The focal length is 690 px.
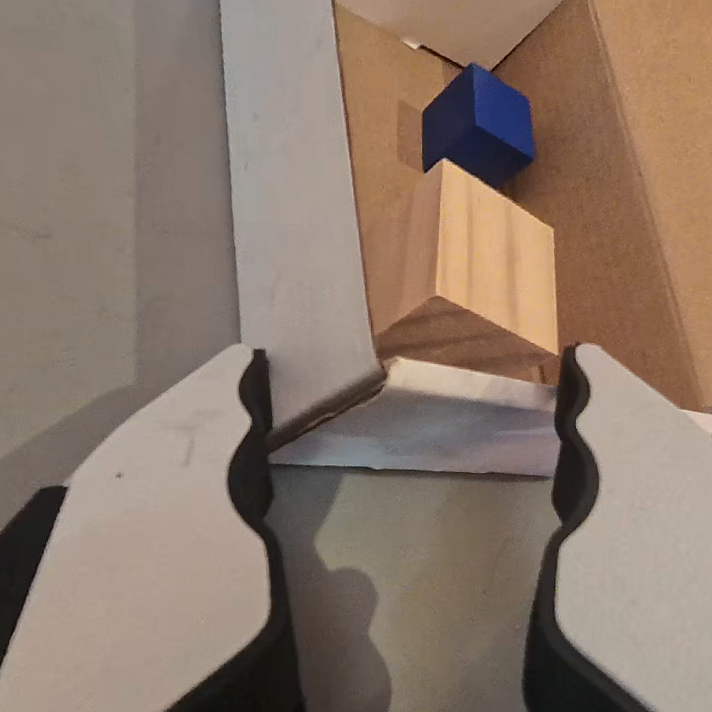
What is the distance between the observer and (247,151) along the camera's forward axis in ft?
0.55

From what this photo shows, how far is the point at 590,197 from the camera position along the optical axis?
0.20m

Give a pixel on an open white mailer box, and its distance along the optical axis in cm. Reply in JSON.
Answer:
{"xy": [281, 135], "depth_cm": 15.4}

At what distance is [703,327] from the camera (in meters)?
0.17

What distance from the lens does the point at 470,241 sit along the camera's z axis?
0.16 meters

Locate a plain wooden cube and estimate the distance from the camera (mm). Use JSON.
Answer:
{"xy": [492, 268], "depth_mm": 159}

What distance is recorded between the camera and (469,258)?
0.512ft

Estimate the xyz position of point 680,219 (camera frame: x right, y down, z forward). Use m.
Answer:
(0.091, -0.037, 0.185)

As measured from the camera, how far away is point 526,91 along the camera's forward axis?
236mm

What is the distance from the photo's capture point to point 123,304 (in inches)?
5.92

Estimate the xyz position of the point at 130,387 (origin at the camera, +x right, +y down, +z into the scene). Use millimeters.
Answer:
(-45, 7, 144)

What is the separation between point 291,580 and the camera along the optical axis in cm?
14.7

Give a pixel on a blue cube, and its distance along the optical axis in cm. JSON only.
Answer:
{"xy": [475, 128], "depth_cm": 20.3}
